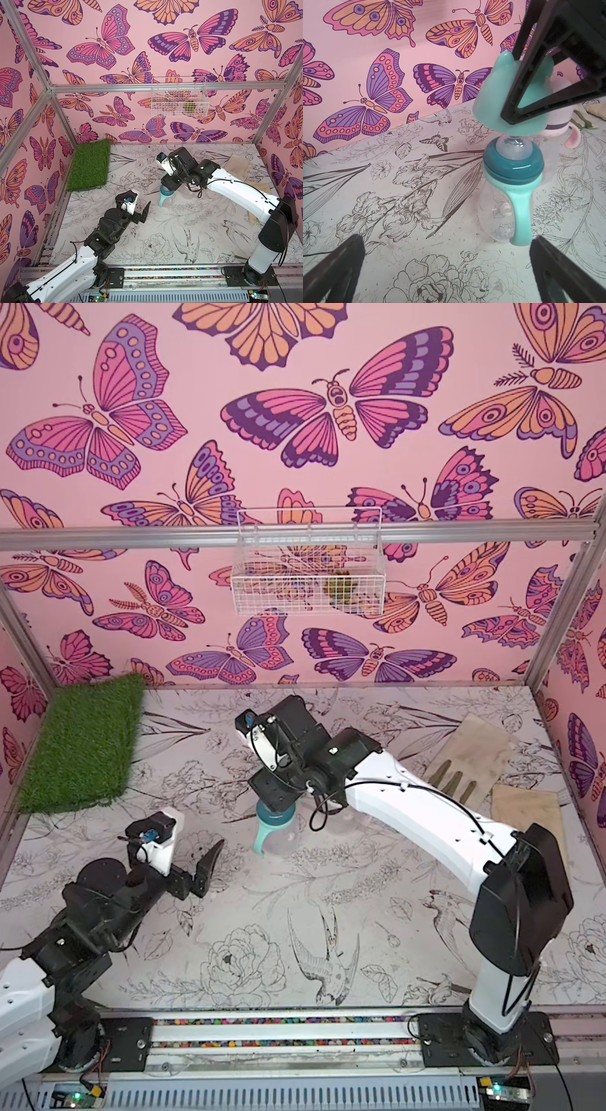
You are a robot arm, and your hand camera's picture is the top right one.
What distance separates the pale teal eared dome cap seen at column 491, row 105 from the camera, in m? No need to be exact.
About 0.16 meters.

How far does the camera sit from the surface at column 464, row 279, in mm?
Roughly 234 millimeters.

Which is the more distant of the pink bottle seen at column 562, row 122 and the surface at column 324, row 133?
Looks like the surface at column 324, row 133.

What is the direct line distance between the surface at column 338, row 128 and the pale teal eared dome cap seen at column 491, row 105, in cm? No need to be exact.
Best guess: 51 centimeters.

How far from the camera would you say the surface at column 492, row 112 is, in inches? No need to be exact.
The surface at column 492, row 112 sits about 6 inches away.

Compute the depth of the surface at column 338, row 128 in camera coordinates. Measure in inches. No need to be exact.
I'd say 20 inches.

